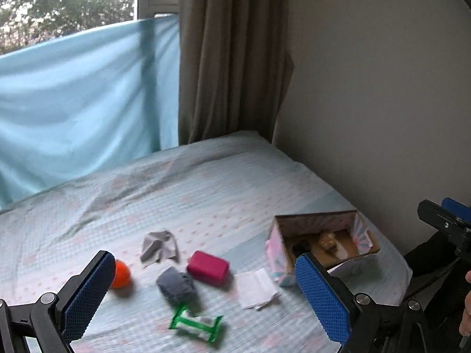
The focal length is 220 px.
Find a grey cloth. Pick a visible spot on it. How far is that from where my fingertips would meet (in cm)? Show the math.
Where the fingertips would meet: pixel (205, 252), depth ≈ 13.1 cm
Grey cloth: pixel (158, 245), depth ≈ 62.6 cm
Forward = object depth − fingertip depth = 62.6 − 13.1 = 49.5 cm
Right of the fingertips ≈ -14.3 cm
Down from the fingertips ≈ 11.2 cm
Distance = √(forward² + right² + down²) = √(49.5² + (-14.3)² + 11.2²) = 52.7 cm
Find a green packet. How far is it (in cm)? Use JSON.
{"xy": [203, 327], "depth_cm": 43.6}
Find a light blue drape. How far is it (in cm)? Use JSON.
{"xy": [35, 118], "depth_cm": 67.9}
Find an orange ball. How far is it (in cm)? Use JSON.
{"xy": [122, 280], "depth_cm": 50.5}
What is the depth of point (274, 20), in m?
0.748
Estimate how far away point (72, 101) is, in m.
0.751
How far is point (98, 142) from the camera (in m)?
0.944
